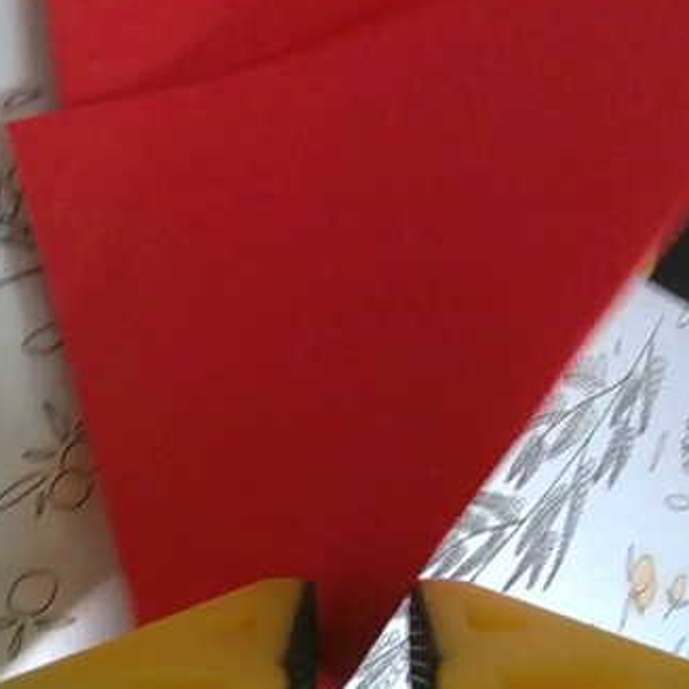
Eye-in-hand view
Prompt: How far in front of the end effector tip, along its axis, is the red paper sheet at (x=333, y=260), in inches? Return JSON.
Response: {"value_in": 0.5}

